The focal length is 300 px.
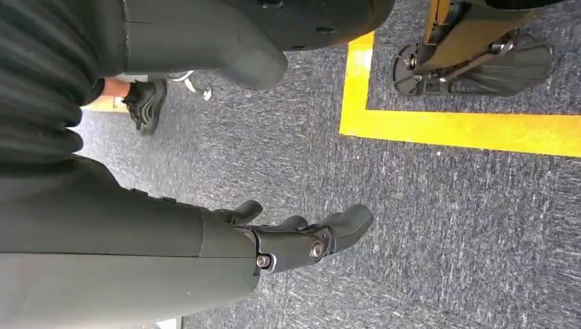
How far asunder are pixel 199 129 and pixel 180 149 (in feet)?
0.550

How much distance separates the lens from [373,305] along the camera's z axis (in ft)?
2.399

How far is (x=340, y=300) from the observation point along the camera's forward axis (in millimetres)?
794

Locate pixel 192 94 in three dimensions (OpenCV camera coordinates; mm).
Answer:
(-399, -293, 1194)

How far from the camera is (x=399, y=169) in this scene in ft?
2.209

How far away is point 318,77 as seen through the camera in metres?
0.806

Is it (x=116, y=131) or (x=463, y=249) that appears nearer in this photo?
(x=463, y=249)

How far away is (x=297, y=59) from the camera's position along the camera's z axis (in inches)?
33.47

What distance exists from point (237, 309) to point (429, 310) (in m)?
0.707

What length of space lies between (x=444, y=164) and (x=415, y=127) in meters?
0.102

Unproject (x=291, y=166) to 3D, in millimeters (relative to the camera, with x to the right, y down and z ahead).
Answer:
(1, -1, 886)

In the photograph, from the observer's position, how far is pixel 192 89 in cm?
116.4

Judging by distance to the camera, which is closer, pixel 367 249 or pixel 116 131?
pixel 367 249

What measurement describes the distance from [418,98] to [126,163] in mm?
1564

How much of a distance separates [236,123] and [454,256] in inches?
29.69

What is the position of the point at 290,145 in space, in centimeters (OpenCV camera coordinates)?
(-0.3, -6.3, 88.5)

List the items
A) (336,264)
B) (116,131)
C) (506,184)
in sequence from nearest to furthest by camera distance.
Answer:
(506,184)
(336,264)
(116,131)

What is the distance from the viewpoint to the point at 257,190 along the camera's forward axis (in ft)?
3.246

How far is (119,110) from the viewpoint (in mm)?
1606

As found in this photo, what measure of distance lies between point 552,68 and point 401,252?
17.54 inches

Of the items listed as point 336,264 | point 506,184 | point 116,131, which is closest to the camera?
point 506,184

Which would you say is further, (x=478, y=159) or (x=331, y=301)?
(x=331, y=301)

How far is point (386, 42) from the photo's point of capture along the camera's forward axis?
681 mm
